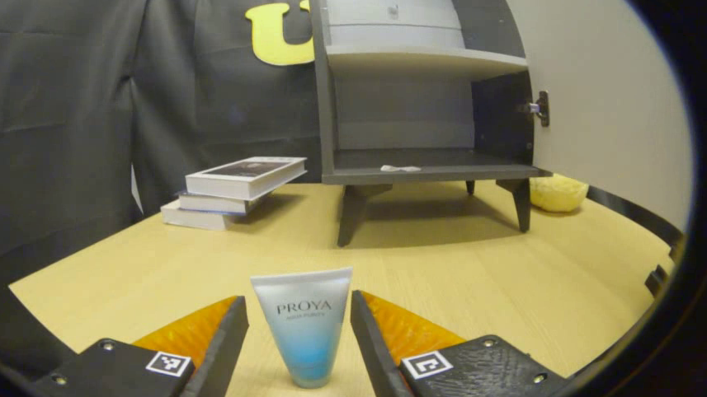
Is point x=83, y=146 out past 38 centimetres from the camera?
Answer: yes
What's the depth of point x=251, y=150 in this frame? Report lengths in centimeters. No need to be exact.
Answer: The depth is 88 centimetres.
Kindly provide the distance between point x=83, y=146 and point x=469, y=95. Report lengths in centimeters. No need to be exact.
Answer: It's about 124 centimetres.
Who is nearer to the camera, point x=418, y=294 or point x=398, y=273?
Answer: Point x=418, y=294 is nearer.
